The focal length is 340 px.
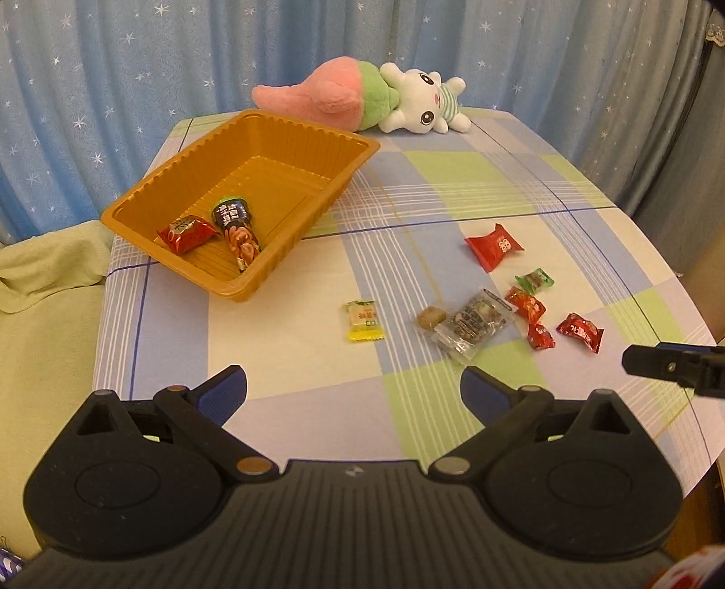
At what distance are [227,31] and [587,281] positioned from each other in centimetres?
78.1

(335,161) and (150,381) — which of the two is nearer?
(150,381)

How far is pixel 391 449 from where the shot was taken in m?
0.232

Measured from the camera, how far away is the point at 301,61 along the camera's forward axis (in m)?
0.661

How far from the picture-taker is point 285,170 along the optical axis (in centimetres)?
44.2

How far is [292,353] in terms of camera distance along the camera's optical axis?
28.0 cm

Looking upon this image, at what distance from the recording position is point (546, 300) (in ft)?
1.093

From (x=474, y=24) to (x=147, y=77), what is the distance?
2.469 feet

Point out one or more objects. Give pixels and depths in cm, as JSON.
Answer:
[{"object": "blue starred curtain", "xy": [136, 68], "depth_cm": 50.2}, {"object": "worktop", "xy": [453, 190], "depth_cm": 44.7}, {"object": "yellow sweet", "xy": [364, 320], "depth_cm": 29.6}, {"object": "red packet", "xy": [187, 232], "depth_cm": 32.1}, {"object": "orange tray", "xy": [317, 136], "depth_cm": 40.6}, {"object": "plush toy", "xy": [363, 102], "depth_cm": 46.8}]

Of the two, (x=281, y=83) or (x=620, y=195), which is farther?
(x=620, y=195)

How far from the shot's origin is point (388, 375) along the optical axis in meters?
0.273

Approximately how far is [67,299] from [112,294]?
641 millimetres

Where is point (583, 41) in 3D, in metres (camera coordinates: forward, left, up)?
(0.601, -0.656, 0.703)

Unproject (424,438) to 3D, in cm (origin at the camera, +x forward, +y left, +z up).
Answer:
(23.8, -5.3, -11.6)

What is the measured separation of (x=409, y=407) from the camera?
255mm

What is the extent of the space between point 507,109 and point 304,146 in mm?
754

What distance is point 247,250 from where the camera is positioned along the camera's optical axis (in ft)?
1.063

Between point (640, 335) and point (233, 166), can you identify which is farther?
point (233, 166)
